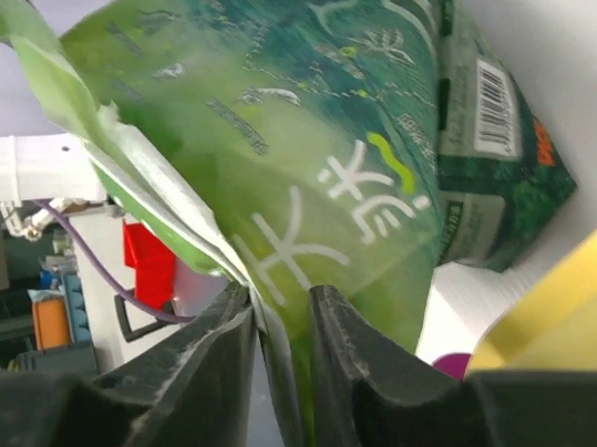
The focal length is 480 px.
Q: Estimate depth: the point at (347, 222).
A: 15.8 centimeters.
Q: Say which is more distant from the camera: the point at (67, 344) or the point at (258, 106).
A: The point at (67, 344).
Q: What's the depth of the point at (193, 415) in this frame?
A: 6.3 centimeters.
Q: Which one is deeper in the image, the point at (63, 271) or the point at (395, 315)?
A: The point at (63, 271).
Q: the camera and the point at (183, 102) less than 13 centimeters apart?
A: Nope.
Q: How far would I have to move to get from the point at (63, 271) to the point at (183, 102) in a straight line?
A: 305.0 centimeters.
